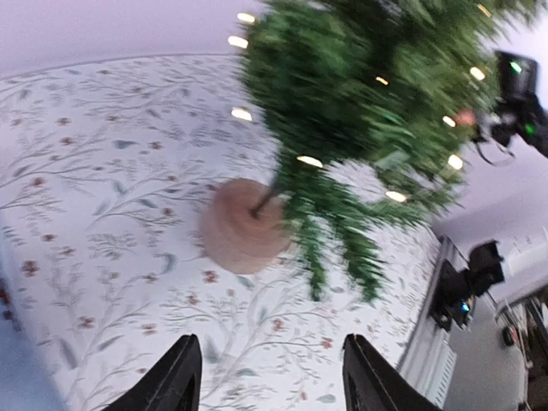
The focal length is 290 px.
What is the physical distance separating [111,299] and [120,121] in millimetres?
258

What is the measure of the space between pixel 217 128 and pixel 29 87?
32.4cm

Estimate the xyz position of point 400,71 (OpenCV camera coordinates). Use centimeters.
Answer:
(6.3, -6.3, 12.3)

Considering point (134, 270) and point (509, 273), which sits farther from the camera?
point (509, 273)

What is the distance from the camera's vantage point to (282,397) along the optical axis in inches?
10.52

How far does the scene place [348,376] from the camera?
88 mm

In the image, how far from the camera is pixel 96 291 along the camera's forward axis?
9.47 inches

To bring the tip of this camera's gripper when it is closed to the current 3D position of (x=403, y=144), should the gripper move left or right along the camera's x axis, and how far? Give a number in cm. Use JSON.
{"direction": "right", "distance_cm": 6.8}

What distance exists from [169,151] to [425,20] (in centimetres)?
35.6

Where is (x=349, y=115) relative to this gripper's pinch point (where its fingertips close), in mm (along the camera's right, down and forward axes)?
(41, -97, 52)

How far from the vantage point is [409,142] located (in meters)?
0.138

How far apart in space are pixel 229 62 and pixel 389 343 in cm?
66.4

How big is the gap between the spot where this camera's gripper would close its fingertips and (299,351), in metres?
0.253

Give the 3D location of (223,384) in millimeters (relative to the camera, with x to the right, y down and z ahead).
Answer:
(-48, 182, 248)

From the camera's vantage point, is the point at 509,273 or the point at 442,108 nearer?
the point at 442,108

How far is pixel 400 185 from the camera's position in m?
0.210

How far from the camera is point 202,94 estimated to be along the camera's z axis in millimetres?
509

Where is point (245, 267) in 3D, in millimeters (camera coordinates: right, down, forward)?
(-30, 75, 325)

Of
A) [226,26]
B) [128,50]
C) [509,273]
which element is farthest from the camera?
[226,26]

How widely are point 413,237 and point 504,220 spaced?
304 millimetres

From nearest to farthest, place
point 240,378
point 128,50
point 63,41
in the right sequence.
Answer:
point 240,378, point 63,41, point 128,50

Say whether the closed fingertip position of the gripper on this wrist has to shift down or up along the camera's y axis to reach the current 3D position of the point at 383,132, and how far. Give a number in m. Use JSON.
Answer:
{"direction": "up", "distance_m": 0.086}

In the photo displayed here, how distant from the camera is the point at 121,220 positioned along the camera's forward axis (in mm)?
298

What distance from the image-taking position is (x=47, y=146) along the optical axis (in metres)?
0.291

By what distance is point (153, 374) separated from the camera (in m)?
0.065

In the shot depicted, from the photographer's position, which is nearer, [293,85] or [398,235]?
[293,85]

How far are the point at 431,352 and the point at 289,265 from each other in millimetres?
314
